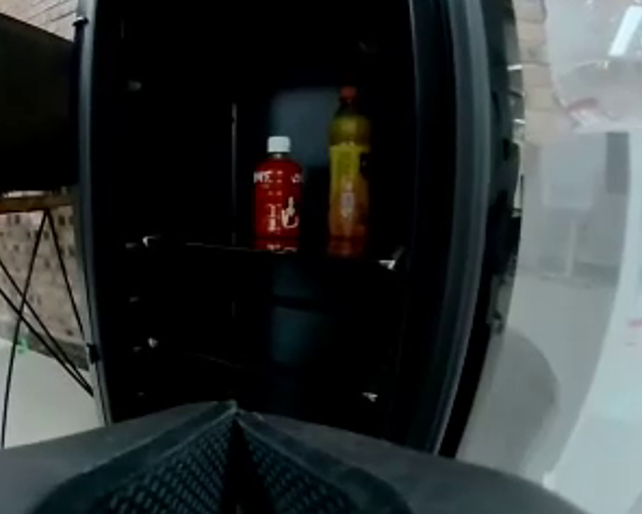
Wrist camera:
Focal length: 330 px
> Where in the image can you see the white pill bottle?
not visible
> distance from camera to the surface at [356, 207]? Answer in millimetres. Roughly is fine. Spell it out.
four hundred twenty-six millimetres
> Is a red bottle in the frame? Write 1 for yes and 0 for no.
1
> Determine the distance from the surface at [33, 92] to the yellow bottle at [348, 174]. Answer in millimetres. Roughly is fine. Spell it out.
nine hundred three millimetres
